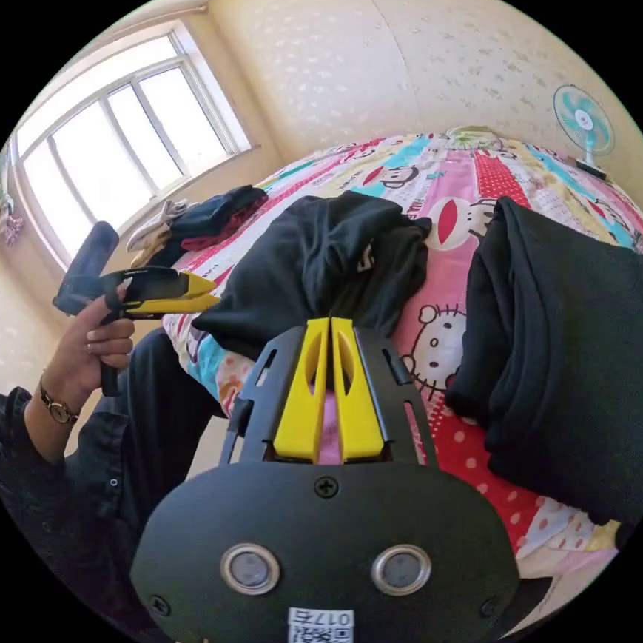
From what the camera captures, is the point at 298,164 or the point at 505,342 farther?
the point at 298,164

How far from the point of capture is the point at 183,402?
33.8 centimetres

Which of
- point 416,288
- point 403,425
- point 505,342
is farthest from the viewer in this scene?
point 416,288

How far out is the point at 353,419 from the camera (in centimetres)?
6.6

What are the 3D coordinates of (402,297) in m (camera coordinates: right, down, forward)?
(0.074, -0.023, 0.183)

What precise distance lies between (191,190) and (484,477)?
72.43 inches

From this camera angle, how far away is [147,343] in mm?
368

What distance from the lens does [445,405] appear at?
123mm

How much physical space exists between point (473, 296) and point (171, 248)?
85.3 cm

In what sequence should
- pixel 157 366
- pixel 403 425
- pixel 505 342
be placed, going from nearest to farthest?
pixel 403 425 → pixel 505 342 → pixel 157 366

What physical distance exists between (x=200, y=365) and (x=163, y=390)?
0.533ft

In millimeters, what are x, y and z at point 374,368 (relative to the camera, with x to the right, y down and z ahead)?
(22, 20, 83)

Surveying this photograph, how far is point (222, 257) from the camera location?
440mm

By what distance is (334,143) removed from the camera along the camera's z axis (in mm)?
1287

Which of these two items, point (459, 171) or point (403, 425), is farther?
point (459, 171)

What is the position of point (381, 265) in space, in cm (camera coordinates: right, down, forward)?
(6.0, -5.7, 20.0)

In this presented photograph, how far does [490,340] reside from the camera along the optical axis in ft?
0.38

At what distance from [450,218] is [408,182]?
0.24 m

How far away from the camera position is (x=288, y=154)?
1550mm

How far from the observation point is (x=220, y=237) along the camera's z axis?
581mm

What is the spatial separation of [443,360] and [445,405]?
0.04m

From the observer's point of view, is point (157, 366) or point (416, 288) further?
point (157, 366)

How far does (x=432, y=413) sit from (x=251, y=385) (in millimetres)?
121
